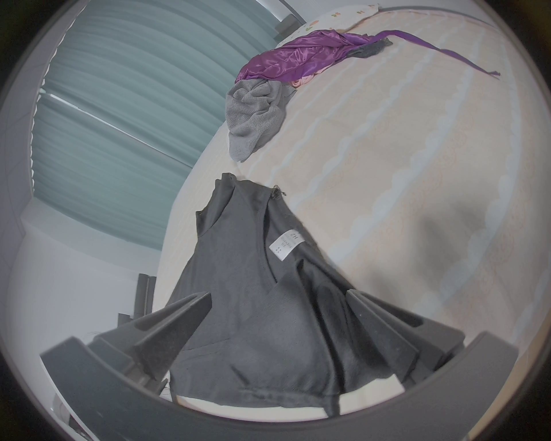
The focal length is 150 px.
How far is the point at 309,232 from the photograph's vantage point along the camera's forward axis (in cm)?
14.8

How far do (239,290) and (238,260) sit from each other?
0.042 metres

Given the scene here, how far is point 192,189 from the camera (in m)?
0.706

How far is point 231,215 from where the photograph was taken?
0.262 m

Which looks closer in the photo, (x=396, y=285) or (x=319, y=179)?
(x=396, y=285)

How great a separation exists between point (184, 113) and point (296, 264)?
167.5 centimetres

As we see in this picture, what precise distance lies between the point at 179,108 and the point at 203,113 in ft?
0.793

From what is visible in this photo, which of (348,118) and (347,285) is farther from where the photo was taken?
(348,118)

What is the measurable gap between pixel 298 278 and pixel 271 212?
0.303 ft

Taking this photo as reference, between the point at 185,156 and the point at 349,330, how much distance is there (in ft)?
5.911

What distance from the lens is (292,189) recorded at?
0.186 m

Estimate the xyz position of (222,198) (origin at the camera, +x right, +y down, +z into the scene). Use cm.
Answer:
(-10.6, -4.4, 28.9)

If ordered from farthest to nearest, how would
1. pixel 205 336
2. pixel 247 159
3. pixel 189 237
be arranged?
pixel 189 237 → pixel 247 159 → pixel 205 336

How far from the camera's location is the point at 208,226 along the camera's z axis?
32.0cm

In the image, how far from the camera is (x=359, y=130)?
0.144 m

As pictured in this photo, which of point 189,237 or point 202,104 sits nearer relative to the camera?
point 189,237

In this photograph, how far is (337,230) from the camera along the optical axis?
0.424 ft

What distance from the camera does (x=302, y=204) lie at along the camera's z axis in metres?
0.167

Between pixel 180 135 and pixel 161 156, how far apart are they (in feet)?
1.086

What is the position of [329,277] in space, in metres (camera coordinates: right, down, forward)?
(0.043, 0.046, 0.110)

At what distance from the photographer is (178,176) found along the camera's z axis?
1.494 meters

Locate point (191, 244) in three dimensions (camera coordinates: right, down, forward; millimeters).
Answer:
(-251, 71, 406)

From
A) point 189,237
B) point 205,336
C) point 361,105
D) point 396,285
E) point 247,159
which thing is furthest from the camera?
point 189,237
